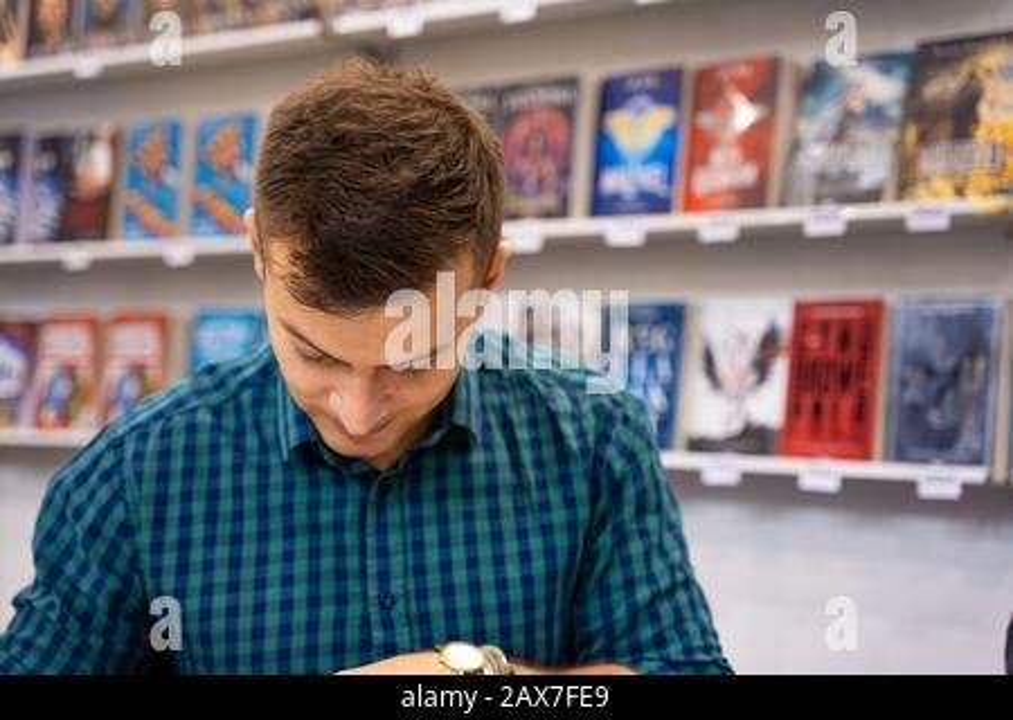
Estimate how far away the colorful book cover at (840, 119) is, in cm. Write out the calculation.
Opposite edges: (861, 55), (838, 203)
Actual size ~ 33.3 cm
Size in the image = sqrt((861 - 838)**2 + (203 - 55)**2) = 150 px
Focal length ~ 1140 px
Distance = focal length * actual size / size in the image = 1140 * 33.3 / 150 = 253.1 cm
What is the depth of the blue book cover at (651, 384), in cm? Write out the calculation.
Opposite edges: (670, 301), (661, 448)
Actual size ~ 35.7 cm
Size in the image = sqrt((670 - 661)**2 + (448 - 301)**2) = 147 px
Distance = focal length * actual size / size in the image = 1140 * 35.7 / 147 = 276.9 cm
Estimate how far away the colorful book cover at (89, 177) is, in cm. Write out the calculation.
Opposite edges: (101, 128), (85, 239)
Actual size ~ 35.2 cm
Size in the image = sqrt((101 - 85)**2 + (239 - 128)**2) = 112 px
Distance = focal length * actual size / size in the image = 1140 * 35.2 / 112 = 358.3 cm
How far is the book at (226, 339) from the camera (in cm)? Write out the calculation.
Opposite edges: (189, 338), (265, 338)
Actual size ~ 21.8 cm
Size in the image = 265 - 189 = 76 px
Distance = focal length * actual size / size in the image = 1140 * 21.8 / 76 = 327.0 cm
